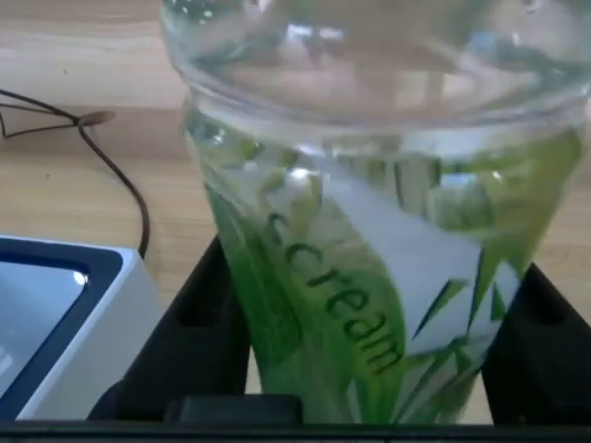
- Is distance camera to the point at (17, 308) smaller than 300mm?
A) No B) Yes
- B
- Is distance camera to the point at (24, 247) smaller than 300mm?
A) No B) Yes
- B
- Is distance camera to the point at (76, 31) smaller than 1000mm?
A) Yes B) No
- A
- Is distance camera to the point at (74, 233) smaller than 100mm?
A) No B) Yes
- A
- Is distance camera to the point at (184, 389) smaller than 40mm?
A) Yes B) No
- B
- Is distance camera to the point at (31, 273) smaller than 110mm?
A) No B) Yes
- A
